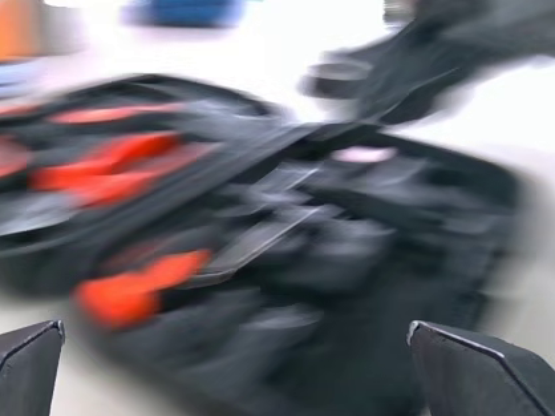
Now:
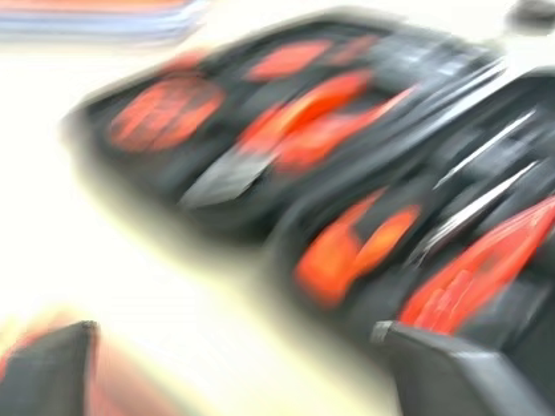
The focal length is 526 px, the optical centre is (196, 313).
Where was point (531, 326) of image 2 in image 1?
[307, 350]
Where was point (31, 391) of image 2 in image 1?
on the gripper
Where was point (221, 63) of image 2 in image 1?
[34, 115]
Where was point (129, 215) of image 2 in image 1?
out of view
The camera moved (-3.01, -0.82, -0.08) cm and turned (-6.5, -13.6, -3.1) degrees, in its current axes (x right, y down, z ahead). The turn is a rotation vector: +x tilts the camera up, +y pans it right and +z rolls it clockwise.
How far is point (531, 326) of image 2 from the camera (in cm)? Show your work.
In image 1: (307, 350)
Lens distortion: too large to triangulate
Depth by eye ≈ 17.4 cm
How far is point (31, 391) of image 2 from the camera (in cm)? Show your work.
In image 1: it moves with the camera, so can't triangulate
Depth by eye ≈ 7.4 cm
